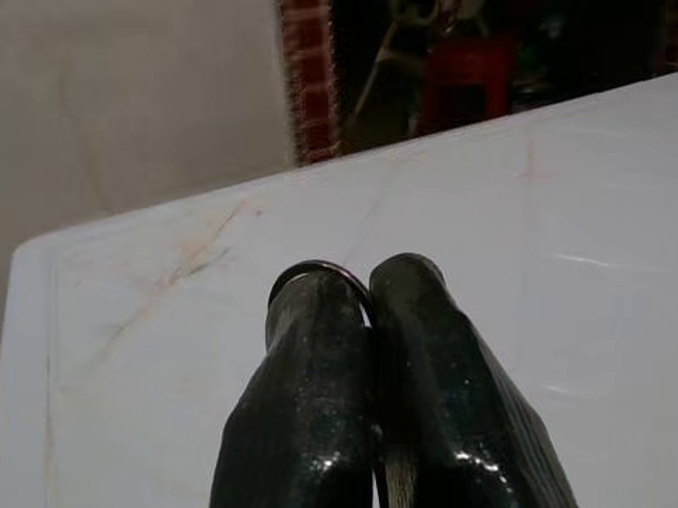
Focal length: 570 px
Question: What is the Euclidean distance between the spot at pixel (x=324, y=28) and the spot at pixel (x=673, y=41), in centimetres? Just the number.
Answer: 78.6

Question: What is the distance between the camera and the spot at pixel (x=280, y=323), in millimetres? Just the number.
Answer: 83

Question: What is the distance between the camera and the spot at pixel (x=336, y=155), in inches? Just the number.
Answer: 33.5

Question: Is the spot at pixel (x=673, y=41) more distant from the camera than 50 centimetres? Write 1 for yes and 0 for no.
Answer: 1

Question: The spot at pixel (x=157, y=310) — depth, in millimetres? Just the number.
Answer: 331

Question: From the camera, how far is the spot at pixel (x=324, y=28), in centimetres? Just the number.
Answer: 77.1

